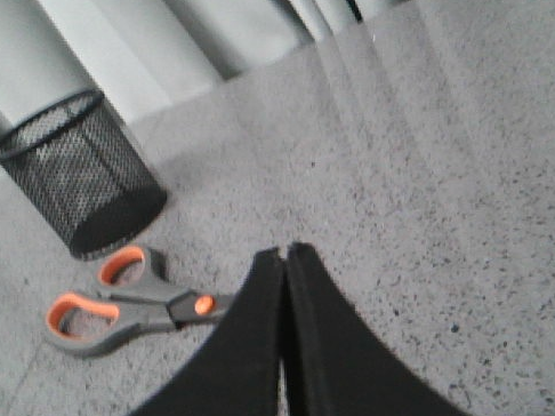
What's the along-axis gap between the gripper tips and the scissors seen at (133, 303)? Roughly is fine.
0.17 metres
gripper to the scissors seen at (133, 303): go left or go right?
Left
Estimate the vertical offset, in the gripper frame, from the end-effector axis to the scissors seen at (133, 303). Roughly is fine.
0.13 metres down
